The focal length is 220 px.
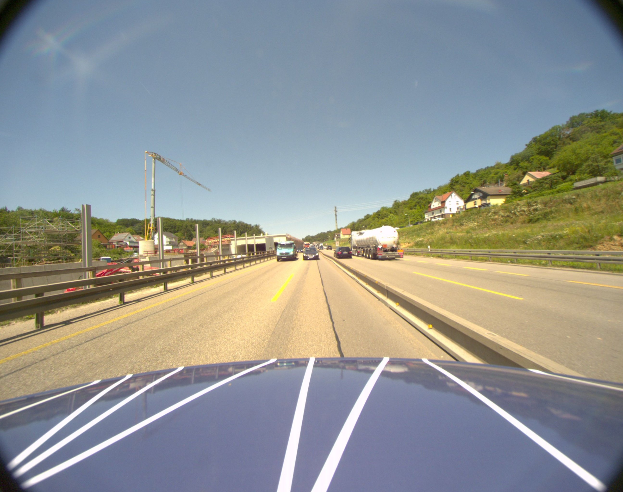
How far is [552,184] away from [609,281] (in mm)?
65617

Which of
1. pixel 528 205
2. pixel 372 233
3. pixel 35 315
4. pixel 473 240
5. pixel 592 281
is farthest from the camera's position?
pixel 528 205

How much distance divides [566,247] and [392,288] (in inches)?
625

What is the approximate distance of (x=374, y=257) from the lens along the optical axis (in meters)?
21.8

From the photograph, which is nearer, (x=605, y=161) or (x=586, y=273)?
(x=586, y=273)

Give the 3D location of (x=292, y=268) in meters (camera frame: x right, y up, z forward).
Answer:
(-1.59, -1.53, 17.04)

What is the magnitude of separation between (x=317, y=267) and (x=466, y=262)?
11622 millimetres

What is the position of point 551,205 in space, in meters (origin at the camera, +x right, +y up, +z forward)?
(36.05, 6.56, 33.10)

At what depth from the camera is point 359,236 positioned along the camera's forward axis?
2929cm

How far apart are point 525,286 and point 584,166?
2835 inches

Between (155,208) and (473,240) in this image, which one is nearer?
(473,240)

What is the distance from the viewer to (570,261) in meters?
10.8

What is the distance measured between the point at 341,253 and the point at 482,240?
48.4 ft

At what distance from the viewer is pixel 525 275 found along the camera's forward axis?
10095mm

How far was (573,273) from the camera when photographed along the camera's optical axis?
10.1 m

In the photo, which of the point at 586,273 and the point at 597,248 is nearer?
the point at 586,273

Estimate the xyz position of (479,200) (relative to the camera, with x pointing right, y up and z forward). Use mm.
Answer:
(55375, 15810, 72609)

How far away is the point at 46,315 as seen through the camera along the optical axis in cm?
457

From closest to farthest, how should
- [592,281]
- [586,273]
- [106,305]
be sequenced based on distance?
[106,305] → [592,281] → [586,273]

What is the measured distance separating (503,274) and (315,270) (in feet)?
33.1

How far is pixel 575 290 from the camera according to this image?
6890 mm

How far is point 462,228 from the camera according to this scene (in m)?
44.3

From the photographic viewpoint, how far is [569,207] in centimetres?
2963
